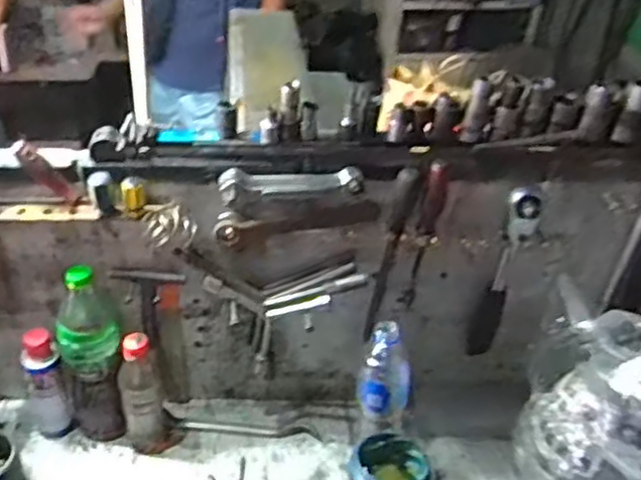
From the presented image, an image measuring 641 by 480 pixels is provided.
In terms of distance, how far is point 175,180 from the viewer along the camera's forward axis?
798 mm

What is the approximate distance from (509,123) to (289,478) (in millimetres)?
510

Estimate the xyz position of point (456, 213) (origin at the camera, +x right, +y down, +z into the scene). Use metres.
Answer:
(0.149, -0.026, 0.858)

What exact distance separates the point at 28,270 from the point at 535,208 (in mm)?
615

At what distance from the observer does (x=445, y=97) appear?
794 millimetres

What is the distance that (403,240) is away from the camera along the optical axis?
0.852 meters

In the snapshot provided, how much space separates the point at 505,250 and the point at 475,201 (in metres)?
0.079

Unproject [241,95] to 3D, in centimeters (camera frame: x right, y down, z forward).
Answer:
(-12.7, -21.4, 105.3)

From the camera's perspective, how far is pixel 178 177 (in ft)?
2.622

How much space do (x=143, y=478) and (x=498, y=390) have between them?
1.622ft

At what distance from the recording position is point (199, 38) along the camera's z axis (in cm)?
229.9

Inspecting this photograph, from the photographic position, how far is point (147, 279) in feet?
2.814

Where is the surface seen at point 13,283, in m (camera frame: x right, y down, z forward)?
(-0.399, 0.056, 0.835)

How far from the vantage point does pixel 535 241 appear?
2.898ft

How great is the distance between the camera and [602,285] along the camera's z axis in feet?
3.199

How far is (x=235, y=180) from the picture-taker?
30.34 inches

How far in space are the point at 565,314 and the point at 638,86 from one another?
28.3 cm

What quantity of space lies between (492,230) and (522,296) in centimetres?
16.9
